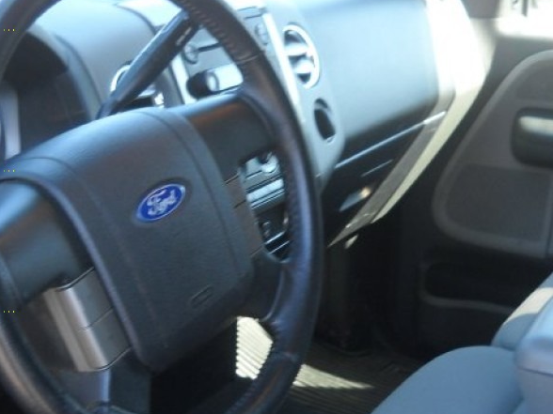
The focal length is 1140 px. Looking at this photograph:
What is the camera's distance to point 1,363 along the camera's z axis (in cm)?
120

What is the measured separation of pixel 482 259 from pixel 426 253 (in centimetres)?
16

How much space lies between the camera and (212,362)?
222cm

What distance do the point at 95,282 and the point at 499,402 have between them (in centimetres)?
71

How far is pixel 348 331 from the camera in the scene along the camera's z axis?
9.84 feet

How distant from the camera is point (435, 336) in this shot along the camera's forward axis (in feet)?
9.82

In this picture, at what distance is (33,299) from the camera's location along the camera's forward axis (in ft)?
4.26

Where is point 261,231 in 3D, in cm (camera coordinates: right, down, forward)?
(-2, 4, 196)

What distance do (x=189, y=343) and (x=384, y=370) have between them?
156 cm

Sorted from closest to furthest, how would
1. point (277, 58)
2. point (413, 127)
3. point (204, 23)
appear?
point (204, 23) < point (277, 58) < point (413, 127)

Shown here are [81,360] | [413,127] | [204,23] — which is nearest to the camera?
[81,360]

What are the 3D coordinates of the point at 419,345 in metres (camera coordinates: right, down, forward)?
(0.38, 0.37, 3.02)

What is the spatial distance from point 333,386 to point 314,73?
88cm

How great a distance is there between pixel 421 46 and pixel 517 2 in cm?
41

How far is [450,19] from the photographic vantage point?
2.85m

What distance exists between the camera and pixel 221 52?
2.09m

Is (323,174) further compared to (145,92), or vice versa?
(323,174)

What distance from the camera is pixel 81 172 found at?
133 centimetres

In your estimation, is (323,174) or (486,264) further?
(486,264)

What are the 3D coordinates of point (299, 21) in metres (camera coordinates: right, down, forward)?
(0.05, -0.39, 2.37)

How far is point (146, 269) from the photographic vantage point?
4.46ft

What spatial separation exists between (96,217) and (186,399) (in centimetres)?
99

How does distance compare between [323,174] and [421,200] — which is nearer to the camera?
[323,174]
